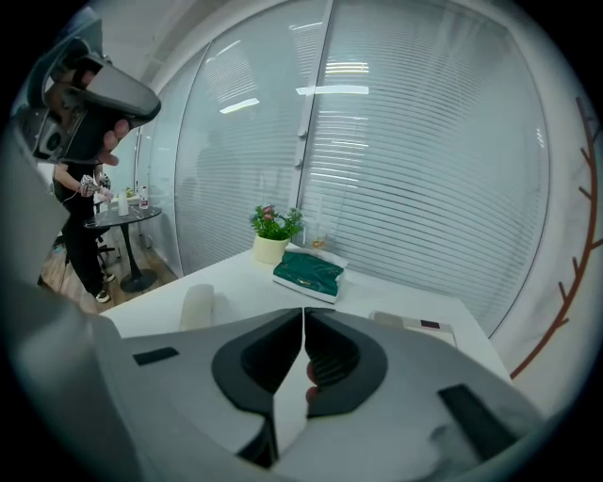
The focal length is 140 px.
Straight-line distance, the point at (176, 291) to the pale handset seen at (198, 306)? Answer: Somewhere around 8.0 cm.
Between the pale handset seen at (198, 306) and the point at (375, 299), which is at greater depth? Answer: The point at (375, 299) is farther.
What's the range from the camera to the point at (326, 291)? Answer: About 29.8 cm from the camera.
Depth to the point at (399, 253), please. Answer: Looks like 41.5 cm.
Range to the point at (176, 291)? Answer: Roughly 23.5 cm from the viewpoint.
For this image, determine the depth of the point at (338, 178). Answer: 45.0 cm from the camera.
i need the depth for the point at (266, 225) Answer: It's 42.3 cm away.
